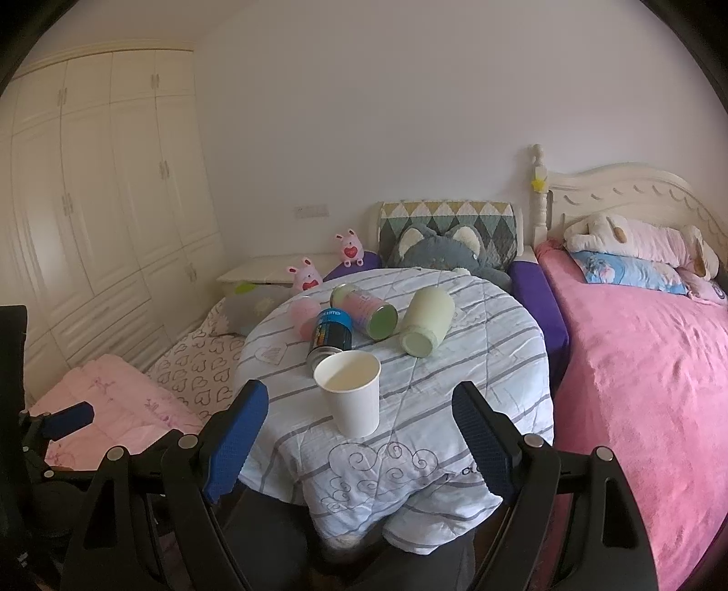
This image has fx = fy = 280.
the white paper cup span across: 5.9 cm
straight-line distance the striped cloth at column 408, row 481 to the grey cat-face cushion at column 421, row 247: 102.3 cm
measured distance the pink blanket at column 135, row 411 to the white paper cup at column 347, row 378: 80.8 cm
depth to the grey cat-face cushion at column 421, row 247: 116.6 cm
